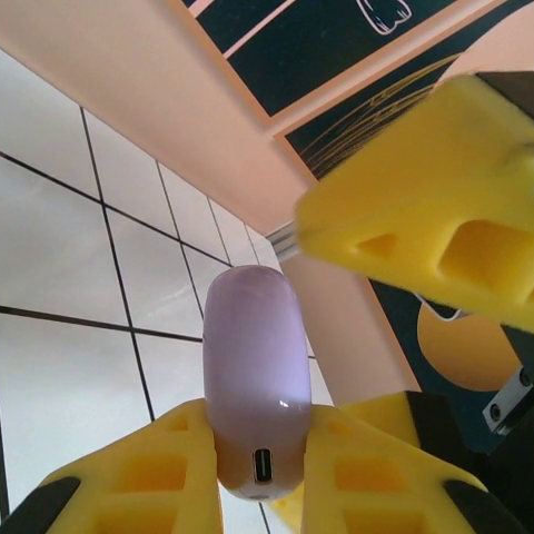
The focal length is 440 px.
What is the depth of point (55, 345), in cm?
22.3
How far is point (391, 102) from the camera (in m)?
0.549
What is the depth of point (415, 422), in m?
0.145
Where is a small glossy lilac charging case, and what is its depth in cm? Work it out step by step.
Position in the image: (255, 361)
Opposite edges: (249, 266), (264, 499)
Size in the image = √((264 - 249)² + (499 - 266)²) = 233 px
Actual size ≈ 4.4 cm
Distance = focal length × actual size / size in the image = 440 × 4.4 / 233 = 8.3 cm
